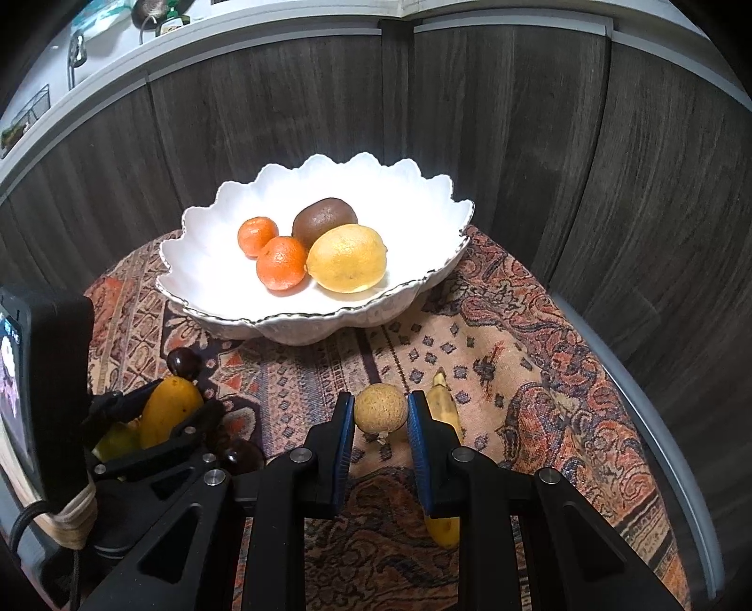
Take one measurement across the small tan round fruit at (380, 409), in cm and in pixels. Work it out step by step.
Real span: about 2.1 cm
Edge pixels: (379, 434), (382, 383)
Apparent span = sqrt((382 - 379)^2 + (434 - 383)^2) = 51 px
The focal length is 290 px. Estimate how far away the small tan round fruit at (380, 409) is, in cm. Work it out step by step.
Distance from the camera = focal length * real span / apparent span = 290 * 2.1 / 51 = 11.9 cm
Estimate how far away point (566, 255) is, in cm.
27.6
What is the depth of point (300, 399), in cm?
18.6
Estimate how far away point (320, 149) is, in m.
0.446
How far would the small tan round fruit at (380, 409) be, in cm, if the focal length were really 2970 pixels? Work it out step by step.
Distance from the camera = focal length * real span / apparent span = 2970 * 2.1 / 51 = 122.3 cm
